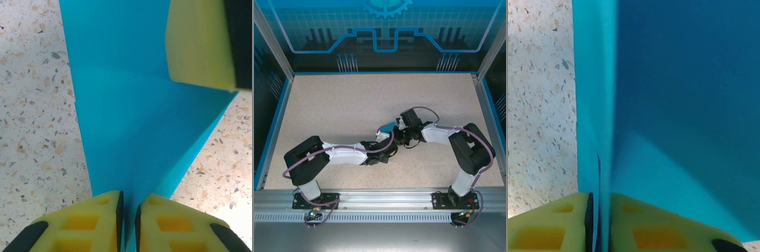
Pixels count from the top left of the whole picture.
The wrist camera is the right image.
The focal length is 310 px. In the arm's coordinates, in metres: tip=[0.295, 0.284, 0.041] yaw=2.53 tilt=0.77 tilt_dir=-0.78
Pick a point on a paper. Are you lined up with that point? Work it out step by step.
Paper: pixel (716, 59)
Spot straight below the gripper: (652, 166)
Gap right in the image ≈ 0.018 m
Gap up in the image ≈ 0.043 m
Image right, in the arm's axes = (cos(yaw), sin(yaw)) = (cos(2.53), sin(2.53)) = (-0.819, 0.574)
Image up, in the arm's axes = (-sin(yaw), cos(yaw)) = (-0.574, -0.819)
Move = gap right · image right + gap up · image up = 0.018 · (-0.819, 0.574) + 0.043 · (-0.574, -0.819) = (-0.039, -0.025) m
Goal = tip + move = (0.295, 0.284) + (-0.039, -0.025) = (0.256, 0.259) m
Length of the move = √((-0.039)² + (-0.025)²) = 0.046 m
Lined up (within 0.02 m)? 0.046 ≥ 0.02, so no
